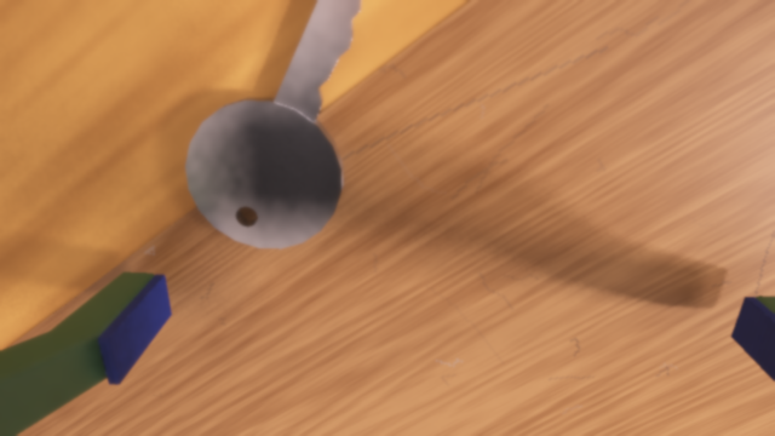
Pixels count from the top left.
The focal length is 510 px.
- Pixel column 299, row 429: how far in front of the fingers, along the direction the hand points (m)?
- 0.005 m.
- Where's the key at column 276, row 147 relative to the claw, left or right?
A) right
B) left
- B
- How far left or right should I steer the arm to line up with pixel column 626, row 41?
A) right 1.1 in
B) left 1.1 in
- A
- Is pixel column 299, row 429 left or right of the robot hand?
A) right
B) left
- B
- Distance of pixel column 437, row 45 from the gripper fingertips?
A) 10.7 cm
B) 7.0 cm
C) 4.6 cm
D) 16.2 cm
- C
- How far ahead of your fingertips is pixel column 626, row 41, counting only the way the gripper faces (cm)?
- 0.6 cm.
